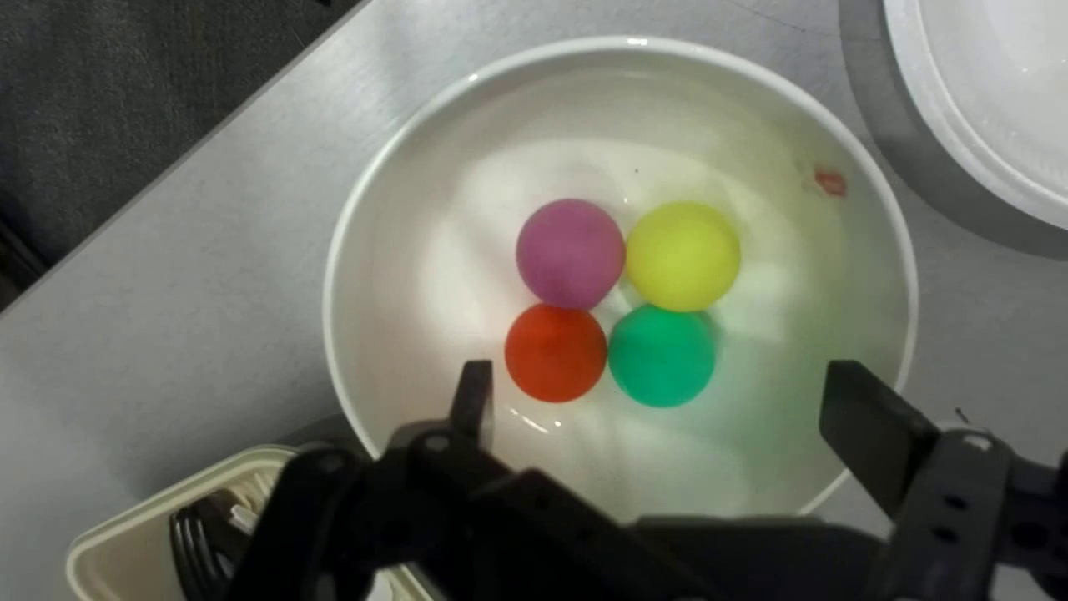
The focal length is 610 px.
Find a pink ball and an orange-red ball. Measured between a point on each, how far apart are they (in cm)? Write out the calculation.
Pink ball: pixel (570, 255), depth ≈ 21.3 cm
Orange-red ball: pixel (556, 352), depth ≈ 23.1 cm
Gap in the image plane ≈ 3.6 cm
Depth gap = 23.1 - 21.3 = 1.8 cm
Total distance = √(gap in the image plane² + depth gap²) = √(3.6² + 1.8²) = 4.0 cm
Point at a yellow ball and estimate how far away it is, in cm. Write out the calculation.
Pixel: (682, 257)
Edge pixels: (626, 256), (741, 256)
Size in the image = 741 - 626 = 115 px
Physical size ≈ 4.0 cm
Depth = focal length · physical size / size in the image = 610 · 4.0 / 115 = 21.2 cm
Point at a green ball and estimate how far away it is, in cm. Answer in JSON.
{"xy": [661, 357], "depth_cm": 22.3}
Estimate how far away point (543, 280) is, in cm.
21.9
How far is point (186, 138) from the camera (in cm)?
110.2
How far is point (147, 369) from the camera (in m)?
0.299
